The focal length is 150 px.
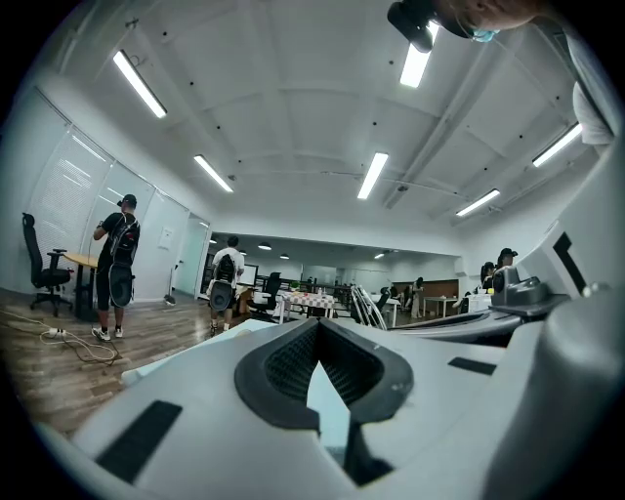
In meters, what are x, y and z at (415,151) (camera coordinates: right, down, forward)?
(1.948, -1.845, 2.205)

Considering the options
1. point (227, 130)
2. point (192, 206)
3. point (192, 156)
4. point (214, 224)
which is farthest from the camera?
point (214, 224)

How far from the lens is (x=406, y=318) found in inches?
158.77

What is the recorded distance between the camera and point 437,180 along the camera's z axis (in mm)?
2545

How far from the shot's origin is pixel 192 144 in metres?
2.32

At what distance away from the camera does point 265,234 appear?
3.96 meters

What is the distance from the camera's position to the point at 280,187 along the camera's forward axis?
413.9 centimetres

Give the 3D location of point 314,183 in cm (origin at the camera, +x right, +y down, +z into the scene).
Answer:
(2.4, -173.8, 376.9)

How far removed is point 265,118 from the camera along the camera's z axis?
2085 mm

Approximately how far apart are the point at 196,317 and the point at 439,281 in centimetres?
709.5

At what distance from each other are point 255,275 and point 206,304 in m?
1.88

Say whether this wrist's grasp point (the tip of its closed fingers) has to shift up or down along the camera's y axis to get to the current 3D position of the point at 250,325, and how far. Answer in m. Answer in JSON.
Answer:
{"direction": "down", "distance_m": 0.430}

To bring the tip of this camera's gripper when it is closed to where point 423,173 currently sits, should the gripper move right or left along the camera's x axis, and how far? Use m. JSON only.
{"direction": "right", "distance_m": 2.325}

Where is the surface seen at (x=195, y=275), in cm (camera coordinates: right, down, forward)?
(-344.5, 82.5, 359.0)

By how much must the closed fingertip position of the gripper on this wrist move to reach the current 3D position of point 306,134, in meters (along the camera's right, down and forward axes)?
(-0.158, -2.223, 2.298)

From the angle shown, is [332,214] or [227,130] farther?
[332,214]

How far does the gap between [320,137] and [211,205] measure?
3585 mm

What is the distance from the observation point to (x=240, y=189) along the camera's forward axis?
4.20m

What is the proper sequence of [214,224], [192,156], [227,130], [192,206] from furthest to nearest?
1. [214,224]
2. [192,206]
3. [192,156]
4. [227,130]

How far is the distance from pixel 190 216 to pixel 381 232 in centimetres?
519.5

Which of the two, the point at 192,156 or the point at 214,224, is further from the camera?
the point at 214,224

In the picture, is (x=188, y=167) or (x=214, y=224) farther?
(x=214, y=224)

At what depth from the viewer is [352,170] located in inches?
123.06

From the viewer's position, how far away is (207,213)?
3.71m

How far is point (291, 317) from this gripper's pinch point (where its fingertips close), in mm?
3696

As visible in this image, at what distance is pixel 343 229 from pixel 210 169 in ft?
10.95

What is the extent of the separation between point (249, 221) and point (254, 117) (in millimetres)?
2700
